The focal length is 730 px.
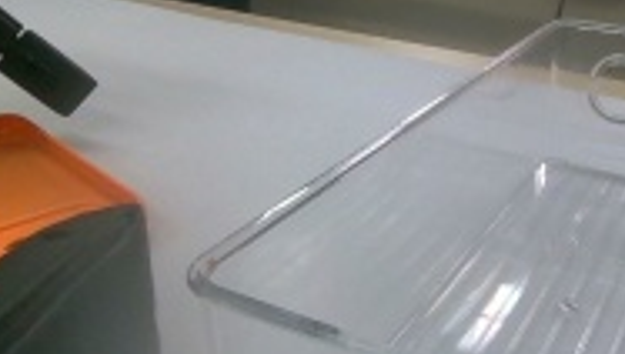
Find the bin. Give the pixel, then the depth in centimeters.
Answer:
(539, 242), 28.5 centimeters

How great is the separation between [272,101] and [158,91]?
0.233 feet

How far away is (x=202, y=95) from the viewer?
455mm

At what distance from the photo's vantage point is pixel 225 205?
1.076ft

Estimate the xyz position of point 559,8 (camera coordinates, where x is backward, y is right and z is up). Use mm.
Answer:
(-1486, 527, 362)

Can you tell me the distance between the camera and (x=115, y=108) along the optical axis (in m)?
0.439

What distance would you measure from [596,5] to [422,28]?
410 millimetres

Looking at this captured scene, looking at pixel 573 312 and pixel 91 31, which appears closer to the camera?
pixel 573 312

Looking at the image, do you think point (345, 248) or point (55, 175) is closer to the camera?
point (345, 248)

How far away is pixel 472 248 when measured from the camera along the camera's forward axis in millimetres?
282

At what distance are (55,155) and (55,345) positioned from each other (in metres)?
0.314

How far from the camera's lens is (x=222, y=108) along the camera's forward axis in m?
0.435

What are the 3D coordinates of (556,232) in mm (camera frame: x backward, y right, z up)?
(-292, 102, -23)

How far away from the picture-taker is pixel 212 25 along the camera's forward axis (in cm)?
59.5

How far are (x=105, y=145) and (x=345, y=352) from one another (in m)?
0.292

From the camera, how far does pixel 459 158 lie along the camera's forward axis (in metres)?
0.249

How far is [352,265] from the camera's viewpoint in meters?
0.199

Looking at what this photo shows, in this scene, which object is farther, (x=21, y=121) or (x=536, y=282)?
(x=21, y=121)
